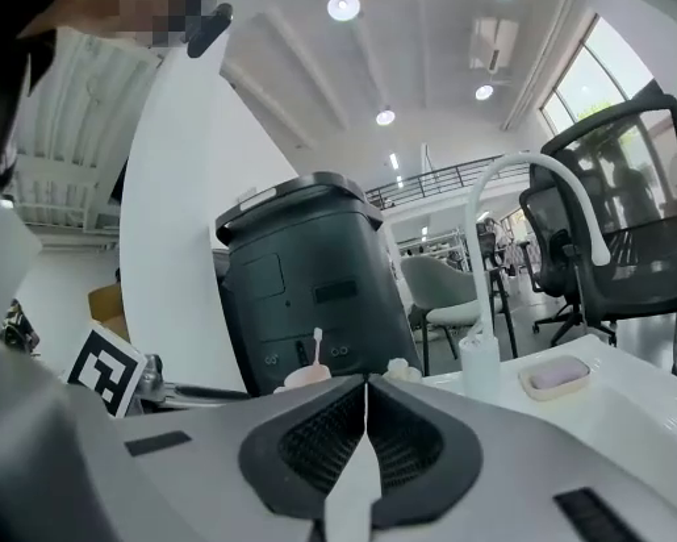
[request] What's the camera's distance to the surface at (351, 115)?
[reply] It's roughly 502.7 cm from the lens.
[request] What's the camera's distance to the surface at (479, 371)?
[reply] It's roughly 20.4 cm from the lens.
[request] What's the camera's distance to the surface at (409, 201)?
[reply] It's roughly 550.5 cm from the lens.
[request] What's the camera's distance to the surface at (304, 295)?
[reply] It's roughly 53.8 cm from the lens.
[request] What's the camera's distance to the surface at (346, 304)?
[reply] It's roughly 51.2 cm from the lens.
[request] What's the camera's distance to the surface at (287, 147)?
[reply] It's roughly 588.1 cm from the lens.
